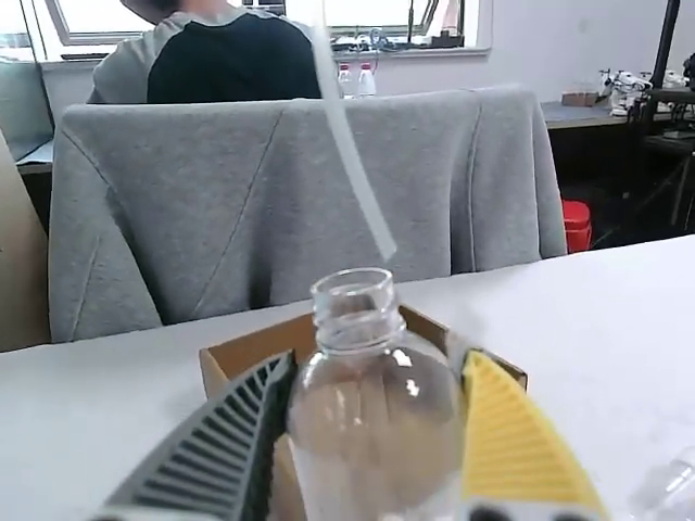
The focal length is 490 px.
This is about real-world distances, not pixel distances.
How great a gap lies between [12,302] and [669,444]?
1230 mm

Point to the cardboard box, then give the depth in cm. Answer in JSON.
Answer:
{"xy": [235, 352], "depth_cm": 36.0}

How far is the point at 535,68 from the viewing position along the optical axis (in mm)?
2361

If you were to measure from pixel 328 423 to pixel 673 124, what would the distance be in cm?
212.4

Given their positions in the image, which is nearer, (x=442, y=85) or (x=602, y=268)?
(x=602, y=268)

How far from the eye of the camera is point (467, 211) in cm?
53.6

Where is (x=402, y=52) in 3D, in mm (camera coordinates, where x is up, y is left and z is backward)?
(954, -247, -2231)

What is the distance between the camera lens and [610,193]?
212.1 centimetres

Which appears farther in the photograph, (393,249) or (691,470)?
(393,249)

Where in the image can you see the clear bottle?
(365,429)

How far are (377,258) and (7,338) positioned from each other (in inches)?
37.23

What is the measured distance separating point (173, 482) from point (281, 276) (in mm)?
434

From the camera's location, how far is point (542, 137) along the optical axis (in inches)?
20.27

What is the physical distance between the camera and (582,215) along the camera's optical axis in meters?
1.698

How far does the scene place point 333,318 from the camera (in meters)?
0.111

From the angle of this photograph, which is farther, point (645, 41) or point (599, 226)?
point (645, 41)

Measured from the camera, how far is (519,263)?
1.819 feet

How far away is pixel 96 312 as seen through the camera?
1.560 feet

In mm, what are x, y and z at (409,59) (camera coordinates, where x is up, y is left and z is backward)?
(925, -281, -2232)
